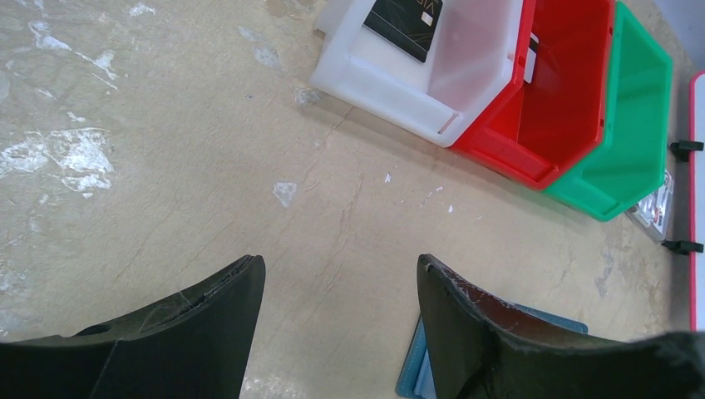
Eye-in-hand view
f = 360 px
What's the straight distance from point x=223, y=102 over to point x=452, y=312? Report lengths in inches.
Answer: It's about 7.5 in.
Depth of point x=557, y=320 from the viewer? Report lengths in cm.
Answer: That's 36.9 cm.
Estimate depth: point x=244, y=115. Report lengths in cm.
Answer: Estimated at 22.9 cm.
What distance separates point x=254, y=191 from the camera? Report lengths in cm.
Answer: The depth is 23.1 cm.
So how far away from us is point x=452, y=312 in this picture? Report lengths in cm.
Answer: Around 9.7 cm.
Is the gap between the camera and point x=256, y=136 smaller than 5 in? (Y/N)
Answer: N
